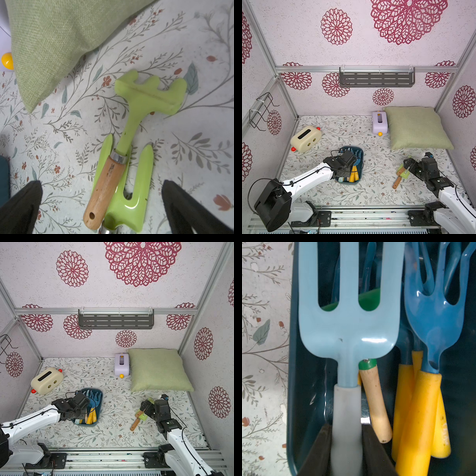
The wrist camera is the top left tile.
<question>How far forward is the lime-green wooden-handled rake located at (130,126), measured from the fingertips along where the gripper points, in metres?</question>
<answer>0.064 metres</answer>
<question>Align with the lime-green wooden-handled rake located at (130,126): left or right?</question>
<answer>right</answer>
